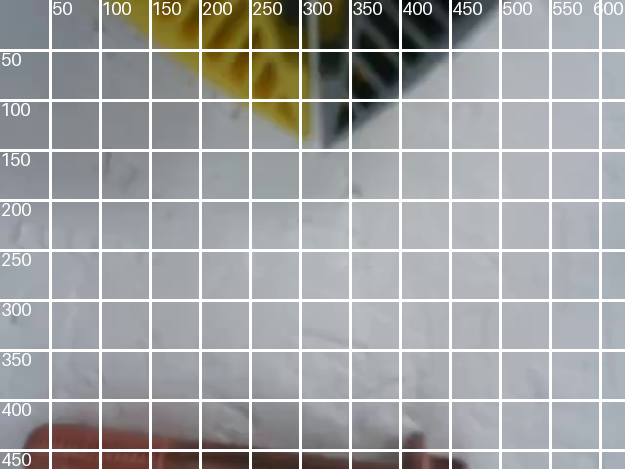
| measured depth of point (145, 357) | 14.9 centimetres |
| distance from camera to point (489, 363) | 15.4 centimetres |
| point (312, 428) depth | 14.6 centimetres |
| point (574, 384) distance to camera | 15.3 centimetres |
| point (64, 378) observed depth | 14.7 centimetres |
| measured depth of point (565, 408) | 15.1 centimetres |
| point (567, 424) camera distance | 14.9 centimetres |
